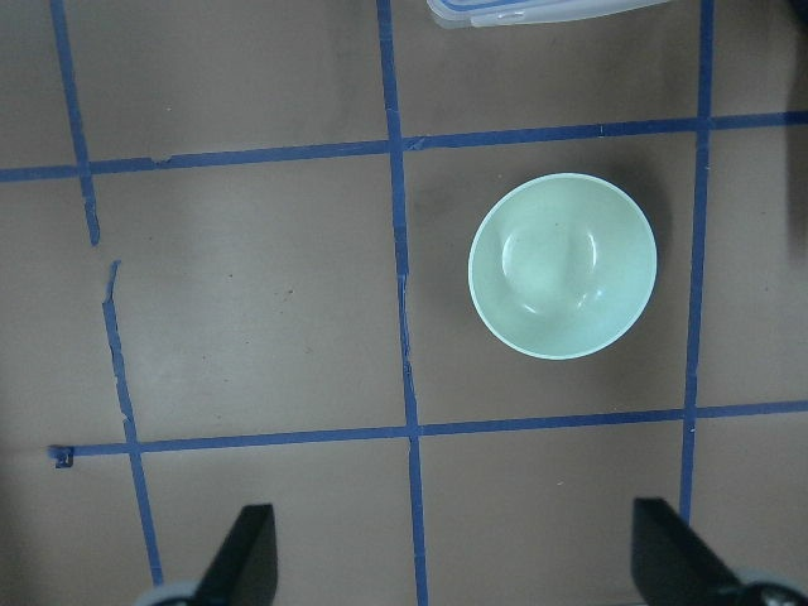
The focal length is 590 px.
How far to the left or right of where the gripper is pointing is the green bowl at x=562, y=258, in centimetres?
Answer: right 11.2 centimetres
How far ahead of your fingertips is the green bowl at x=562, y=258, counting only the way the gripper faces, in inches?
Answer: 12.6 inches
